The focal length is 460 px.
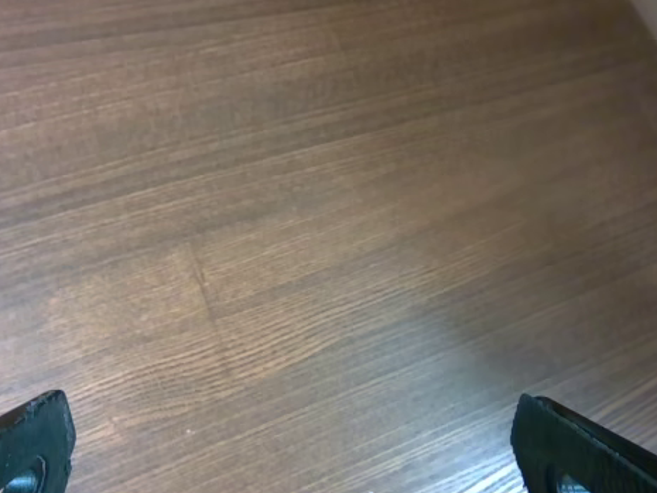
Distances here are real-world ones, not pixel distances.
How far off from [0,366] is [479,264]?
0.328 m

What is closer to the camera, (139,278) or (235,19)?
(139,278)

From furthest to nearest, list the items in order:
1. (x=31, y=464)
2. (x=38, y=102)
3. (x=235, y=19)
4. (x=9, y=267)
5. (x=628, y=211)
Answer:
(x=628, y=211) → (x=235, y=19) → (x=38, y=102) → (x=9, y=267) → (x=31, y=464)

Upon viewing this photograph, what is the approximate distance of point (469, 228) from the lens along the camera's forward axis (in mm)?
361

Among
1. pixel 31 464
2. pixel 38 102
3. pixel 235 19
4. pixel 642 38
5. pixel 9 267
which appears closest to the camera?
pixel 31 464

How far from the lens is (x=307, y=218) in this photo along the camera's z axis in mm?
331

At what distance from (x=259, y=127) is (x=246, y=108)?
1.9cm

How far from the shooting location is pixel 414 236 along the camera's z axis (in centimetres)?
34.8

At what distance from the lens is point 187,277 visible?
0.299 metres

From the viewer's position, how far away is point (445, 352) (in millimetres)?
329

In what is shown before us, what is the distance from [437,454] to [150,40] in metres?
0.362

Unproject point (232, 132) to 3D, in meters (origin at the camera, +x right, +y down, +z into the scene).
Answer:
(-0.071, -0.085, 0.336)

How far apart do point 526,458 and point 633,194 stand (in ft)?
1.304

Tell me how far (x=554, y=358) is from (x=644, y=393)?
0.258ft

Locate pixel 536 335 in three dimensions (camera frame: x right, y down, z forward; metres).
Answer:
(0.154, 0.066, 0.349)

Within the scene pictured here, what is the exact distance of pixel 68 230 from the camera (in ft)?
0.948

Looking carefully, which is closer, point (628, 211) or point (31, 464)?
point (31, 464)

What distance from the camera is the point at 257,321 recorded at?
0.303 meters

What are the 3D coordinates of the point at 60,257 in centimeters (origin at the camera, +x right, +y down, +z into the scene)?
(-17.2, 0.7, 28.4)

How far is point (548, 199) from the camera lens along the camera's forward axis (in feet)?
1.266

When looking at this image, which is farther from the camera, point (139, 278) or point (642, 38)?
point (642, 38)

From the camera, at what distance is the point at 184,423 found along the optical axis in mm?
275

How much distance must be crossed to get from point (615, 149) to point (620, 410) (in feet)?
0.731
